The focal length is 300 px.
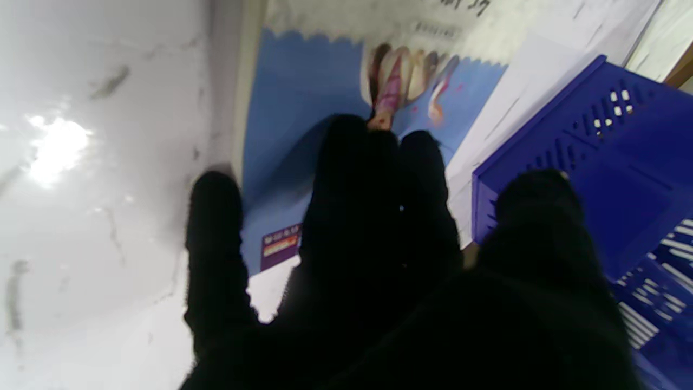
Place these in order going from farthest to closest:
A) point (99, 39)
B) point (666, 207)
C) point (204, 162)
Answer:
point (666, 207) → point (204, 162) → point (99, 39)

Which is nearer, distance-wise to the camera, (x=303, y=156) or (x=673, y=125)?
(x=303, y=156)

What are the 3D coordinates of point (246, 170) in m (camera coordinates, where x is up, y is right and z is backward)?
(0.009, -0.034, -0.110)

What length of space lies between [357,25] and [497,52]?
0.385 ft

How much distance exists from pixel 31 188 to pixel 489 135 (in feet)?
0.903

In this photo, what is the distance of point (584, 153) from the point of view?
0.270 metres

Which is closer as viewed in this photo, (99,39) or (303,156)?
(99,39)

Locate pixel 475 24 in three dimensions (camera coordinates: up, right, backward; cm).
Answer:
(8.5, 6.8, -14.5)

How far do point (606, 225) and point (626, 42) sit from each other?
274 millimetres

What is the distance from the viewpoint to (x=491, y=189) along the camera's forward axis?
0.912ft

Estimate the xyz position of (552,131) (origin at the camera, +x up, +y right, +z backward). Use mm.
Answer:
(63, 211, -287)

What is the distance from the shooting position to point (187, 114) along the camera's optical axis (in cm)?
8.5

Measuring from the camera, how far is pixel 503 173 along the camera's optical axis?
282mm

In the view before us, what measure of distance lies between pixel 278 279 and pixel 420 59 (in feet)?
0.446

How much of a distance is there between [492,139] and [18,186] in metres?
0.290

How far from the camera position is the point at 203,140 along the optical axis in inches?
3.65

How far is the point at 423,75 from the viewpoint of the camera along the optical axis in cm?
14.4

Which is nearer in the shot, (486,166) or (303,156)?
(303,156)

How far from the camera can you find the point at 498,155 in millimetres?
290

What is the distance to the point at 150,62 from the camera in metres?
0.072

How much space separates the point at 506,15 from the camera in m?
0.158

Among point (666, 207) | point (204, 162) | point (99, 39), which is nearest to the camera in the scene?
point (99, 39)

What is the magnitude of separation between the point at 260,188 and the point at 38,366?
0.102 metres
